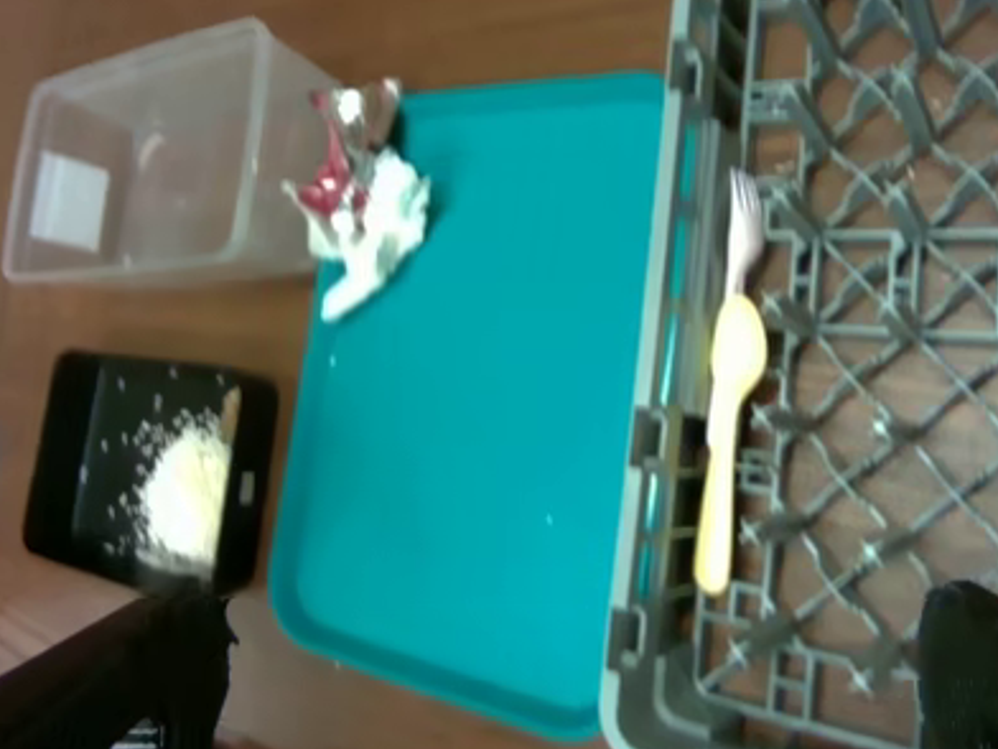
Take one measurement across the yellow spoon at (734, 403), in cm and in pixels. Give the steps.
Physical span ≈ 15.5 cm
Edges: (719, 592), (743, 295)
Span in pixels = √((743 - 719)² + (592 - 295)²) = 298 px
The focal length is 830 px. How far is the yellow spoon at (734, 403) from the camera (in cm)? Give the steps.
Distance from the camera = focal length · physical span / span in pixels = 830 · 15.5 / 298 = 43.2 cm
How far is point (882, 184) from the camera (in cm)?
44.6
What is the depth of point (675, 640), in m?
0.426
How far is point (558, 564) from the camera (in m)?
0.514
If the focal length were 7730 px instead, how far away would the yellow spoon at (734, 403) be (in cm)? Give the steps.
Distance from the camera = focal length · physical span / span in pixels = 7730 · 15.5 / 298 = 402.1 cm
